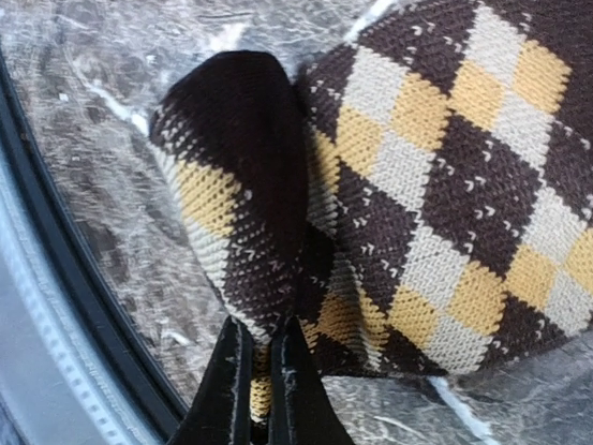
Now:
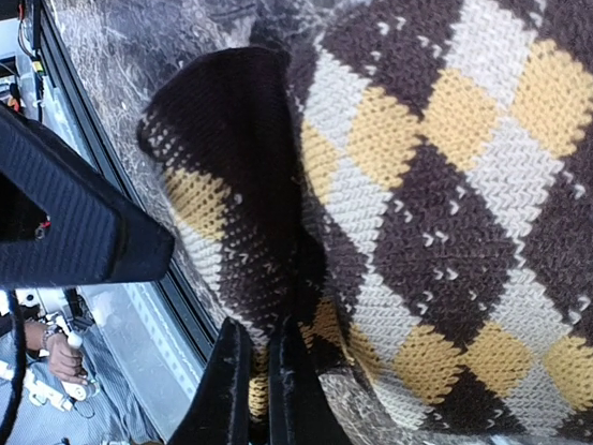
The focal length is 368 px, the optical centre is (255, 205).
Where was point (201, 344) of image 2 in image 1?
[115, 354]
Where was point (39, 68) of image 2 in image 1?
out of view
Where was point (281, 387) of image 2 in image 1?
on the gripper
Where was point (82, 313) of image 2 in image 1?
out of view
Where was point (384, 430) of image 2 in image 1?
hidden
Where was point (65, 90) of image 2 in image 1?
out of view
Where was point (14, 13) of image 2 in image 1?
out of view
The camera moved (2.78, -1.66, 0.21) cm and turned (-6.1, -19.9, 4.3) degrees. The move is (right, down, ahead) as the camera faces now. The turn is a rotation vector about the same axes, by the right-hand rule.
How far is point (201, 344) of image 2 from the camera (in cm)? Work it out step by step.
In image 1: (115, 354)
Lens distortion: too large to triangulate
Depth ≈ 20.3 cm
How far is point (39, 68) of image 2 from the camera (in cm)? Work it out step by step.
In image 1: out of view, so can't triangulate
Depth ≈ 36.9 cm
